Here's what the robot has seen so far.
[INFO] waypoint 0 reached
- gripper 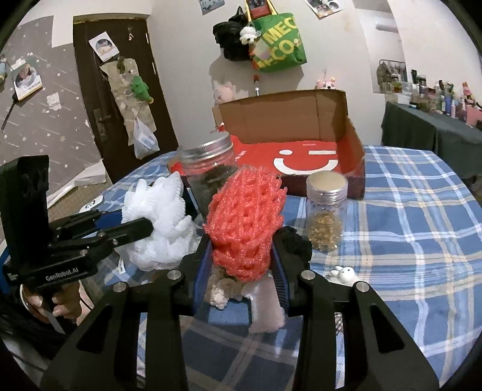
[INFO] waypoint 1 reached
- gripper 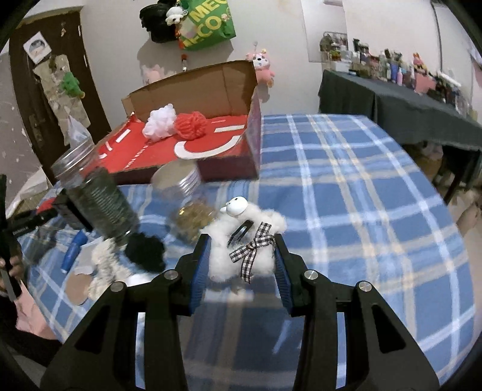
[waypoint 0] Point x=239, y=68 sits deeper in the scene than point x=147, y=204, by 39 inches.
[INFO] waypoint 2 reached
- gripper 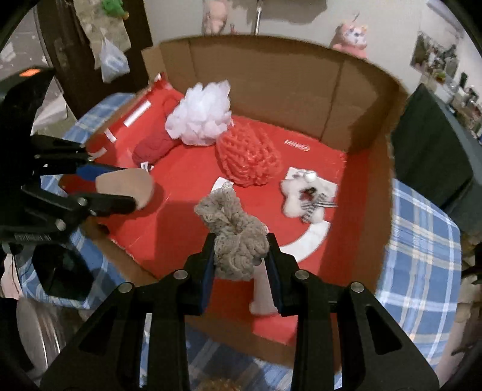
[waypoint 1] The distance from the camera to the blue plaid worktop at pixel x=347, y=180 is 8 inches.
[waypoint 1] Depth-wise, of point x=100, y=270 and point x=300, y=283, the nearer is point x=300, y=283.
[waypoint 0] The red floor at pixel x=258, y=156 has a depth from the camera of 17 inches.
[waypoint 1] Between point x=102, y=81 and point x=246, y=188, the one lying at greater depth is point x=102, y=81.
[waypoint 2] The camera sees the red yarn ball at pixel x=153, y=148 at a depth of 9 inches.
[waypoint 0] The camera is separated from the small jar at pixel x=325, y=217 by 6 inches.
